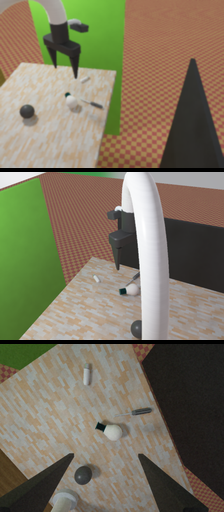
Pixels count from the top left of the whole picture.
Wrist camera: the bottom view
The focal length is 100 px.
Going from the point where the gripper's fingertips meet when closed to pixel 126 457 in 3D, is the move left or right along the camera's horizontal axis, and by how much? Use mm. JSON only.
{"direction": "right", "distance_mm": 58}

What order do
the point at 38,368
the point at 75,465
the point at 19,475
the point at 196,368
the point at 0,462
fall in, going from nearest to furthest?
the point at 38,368
the point at 75,465
the point at 0,462
the point at 19,475
the point at 196,368

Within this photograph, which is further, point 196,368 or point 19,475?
point 196,368

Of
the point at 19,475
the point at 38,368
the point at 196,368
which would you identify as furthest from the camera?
the point at 196,368

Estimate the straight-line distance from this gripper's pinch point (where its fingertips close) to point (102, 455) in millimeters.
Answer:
192

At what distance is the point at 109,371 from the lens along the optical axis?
10.88 inches

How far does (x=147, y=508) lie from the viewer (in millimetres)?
402

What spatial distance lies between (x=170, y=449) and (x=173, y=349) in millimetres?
620

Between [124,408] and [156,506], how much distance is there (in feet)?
1.35

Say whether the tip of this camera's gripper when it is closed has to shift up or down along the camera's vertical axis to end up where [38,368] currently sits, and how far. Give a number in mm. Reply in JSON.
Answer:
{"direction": "up", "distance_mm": 208}

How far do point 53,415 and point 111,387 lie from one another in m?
0.20

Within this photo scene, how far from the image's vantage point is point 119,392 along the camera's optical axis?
290mm

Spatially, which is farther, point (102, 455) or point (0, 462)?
point (0, 462)

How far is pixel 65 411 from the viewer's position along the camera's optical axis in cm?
30.4

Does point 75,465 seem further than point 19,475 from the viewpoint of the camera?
No

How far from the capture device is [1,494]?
1.301 ft

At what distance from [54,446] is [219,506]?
8.237ft

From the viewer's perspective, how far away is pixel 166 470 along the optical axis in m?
0.36

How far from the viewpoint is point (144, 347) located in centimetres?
102.2

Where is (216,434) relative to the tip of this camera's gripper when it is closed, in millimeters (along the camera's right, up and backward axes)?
(642, 2, -447)

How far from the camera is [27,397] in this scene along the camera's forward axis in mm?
295

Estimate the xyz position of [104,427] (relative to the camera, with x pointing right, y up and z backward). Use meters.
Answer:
(-0.021, 0.002, -0.285)

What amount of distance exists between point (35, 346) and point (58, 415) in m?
0.51

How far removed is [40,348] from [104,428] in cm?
64.3

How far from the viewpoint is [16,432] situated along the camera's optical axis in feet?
1.05

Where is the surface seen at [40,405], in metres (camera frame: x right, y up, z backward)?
(-0.215, 0.069, -0.300)

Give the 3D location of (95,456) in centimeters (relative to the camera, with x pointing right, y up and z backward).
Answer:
(-5.5, -9.8, -34.3)
